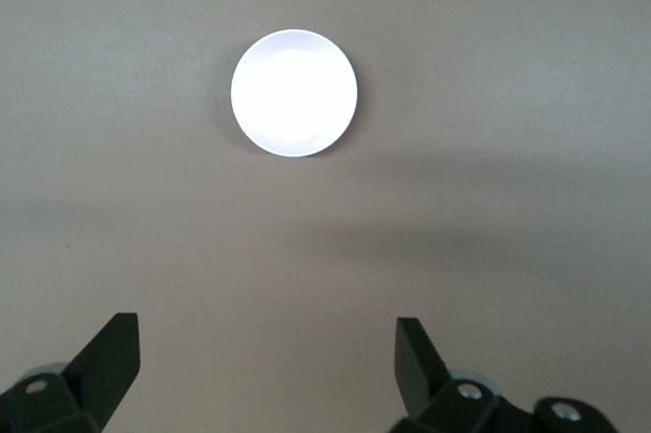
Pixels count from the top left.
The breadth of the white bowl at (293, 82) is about 12 centimetres.
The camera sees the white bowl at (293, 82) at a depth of 45 centimetres.
